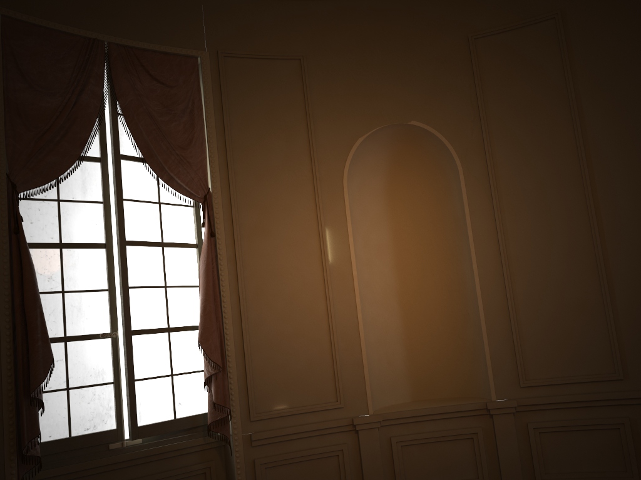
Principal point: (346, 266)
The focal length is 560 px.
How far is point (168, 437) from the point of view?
12.7 ft

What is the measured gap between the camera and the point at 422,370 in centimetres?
469

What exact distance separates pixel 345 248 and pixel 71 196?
197 centimetres

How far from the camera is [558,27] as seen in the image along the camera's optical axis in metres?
4.26

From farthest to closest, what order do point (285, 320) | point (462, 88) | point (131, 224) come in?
point (462, 88) → point (285, 320) → point (131, 224)

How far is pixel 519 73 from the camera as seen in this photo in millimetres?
4361

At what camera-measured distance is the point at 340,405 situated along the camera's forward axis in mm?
4128

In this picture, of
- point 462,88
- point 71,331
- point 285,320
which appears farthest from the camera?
point 462,88

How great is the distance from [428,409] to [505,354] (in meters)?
0.71

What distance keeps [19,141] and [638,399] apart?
4417 millimetres

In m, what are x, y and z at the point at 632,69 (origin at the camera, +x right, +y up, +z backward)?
(2.07, 1.42, -4.02)

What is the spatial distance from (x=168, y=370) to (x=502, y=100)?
3250 mm

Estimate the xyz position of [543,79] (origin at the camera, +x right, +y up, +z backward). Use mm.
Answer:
(1527, 1439, -4291)

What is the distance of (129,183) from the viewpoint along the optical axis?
12.9 feet

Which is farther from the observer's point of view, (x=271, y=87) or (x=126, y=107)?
(x=271, y=87)

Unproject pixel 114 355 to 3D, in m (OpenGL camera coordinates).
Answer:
(-1.57, -0.61, -3.76)

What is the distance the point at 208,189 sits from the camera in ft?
13.5

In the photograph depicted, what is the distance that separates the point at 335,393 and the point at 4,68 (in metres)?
3.07

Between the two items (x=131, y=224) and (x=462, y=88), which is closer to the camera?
(x=131, y=224)

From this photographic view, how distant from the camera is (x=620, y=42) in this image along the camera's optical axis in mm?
4070

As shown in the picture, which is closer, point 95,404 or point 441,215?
point 95,404

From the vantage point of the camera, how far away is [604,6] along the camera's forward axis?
414cm

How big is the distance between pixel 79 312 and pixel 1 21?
190 centimetres
